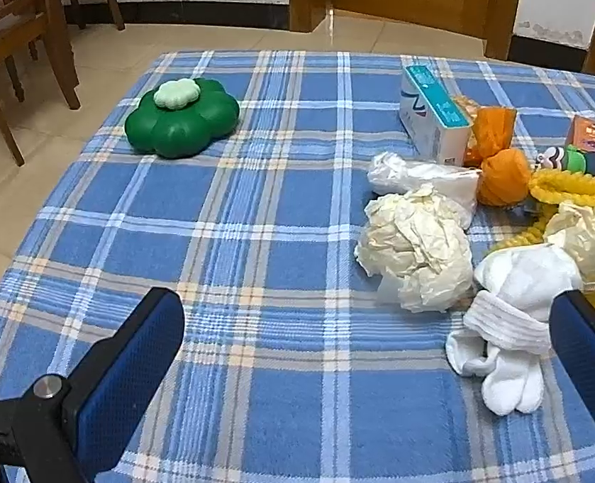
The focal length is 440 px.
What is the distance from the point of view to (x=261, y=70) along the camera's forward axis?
1.380 feet

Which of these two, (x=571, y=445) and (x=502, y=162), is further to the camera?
(x=502, y=162)

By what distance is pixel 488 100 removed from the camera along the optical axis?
0.364 m

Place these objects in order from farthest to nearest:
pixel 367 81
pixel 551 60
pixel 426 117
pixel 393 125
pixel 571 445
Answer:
pixel 551 60
pixel 367 81
pixel 393 125
pixel 426 117
pixel 571 445

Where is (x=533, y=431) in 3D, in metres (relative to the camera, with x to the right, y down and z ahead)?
(0.106, 0.096, 0.173)

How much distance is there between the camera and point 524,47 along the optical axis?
1518 millimetres

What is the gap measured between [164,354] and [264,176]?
0.724 feet

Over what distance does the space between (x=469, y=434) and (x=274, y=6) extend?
198.1 centimetres

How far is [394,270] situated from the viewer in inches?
8.51

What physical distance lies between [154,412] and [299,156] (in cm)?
20.8

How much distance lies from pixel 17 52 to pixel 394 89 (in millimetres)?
2539

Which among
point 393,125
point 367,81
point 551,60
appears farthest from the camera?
point 551,60

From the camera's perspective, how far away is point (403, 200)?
218mm

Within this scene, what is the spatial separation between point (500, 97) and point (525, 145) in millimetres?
78

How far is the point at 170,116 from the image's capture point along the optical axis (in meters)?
0.321

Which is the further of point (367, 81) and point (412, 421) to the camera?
point (367, 81)

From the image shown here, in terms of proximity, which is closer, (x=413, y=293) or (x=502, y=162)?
(x=413, y=293)

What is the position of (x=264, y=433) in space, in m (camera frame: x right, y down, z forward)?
(-0.018, 0.090, 0.190)

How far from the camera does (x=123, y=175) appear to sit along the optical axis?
31.8 cm

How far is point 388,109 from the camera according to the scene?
1.178 feet

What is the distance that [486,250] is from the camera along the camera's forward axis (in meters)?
0.250

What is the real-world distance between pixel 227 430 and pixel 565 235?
0.188m

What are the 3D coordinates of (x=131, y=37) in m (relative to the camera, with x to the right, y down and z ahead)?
(-0.891, -0.987, 1.949)
